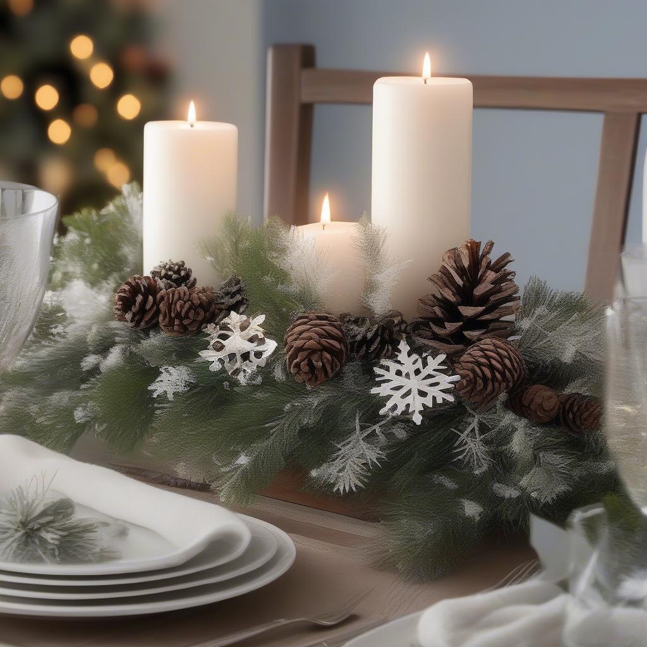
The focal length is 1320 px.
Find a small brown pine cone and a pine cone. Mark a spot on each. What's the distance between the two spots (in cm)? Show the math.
Small brown pine cone: at (315, 347), depth: about 94.1 cm
Pine cone: at (467, 300), depth: about 98.9 cm
Difference in the image plane: about 11.9 cm
Depth difference = 98.9 - 94.1 = 4.8 cm
Distance = sqrt(difference in the image plane^2 + depth difference^2) = sqrt(11.9^2 + 4.8^2) = 12.8 cm
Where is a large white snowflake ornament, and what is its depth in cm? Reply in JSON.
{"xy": [412, 382], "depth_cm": 91.5}
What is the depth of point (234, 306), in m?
1.069
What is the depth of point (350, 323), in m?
0.989
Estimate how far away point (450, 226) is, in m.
1.043
